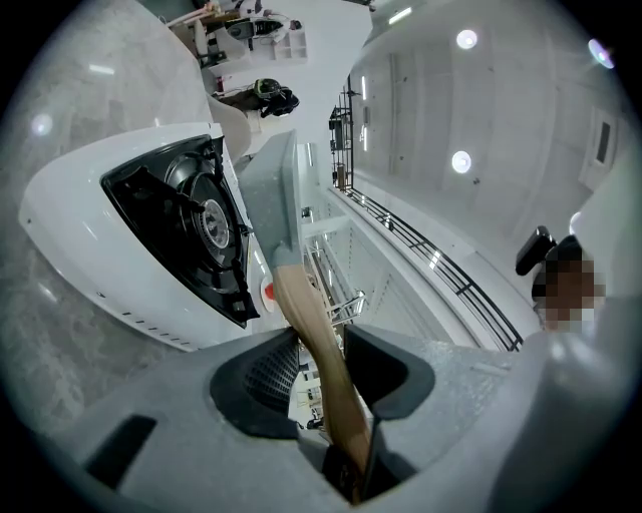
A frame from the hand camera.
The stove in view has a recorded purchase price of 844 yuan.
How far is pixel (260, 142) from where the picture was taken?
I'd say 2.75 m.

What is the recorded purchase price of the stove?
The stove's recorded purchase price is 844 yuan.

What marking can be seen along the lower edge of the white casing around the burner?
There is a row of small dark slots along the edge of the white casing.

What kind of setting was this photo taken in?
A large, brightly lit indoor room

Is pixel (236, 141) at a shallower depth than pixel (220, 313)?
no

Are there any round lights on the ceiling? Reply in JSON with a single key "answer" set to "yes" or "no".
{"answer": "yes"}

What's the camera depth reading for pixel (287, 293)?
Around 0.09 m.

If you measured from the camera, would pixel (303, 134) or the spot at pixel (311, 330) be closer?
Pretty sure it's the spot at pixel (311, 330).

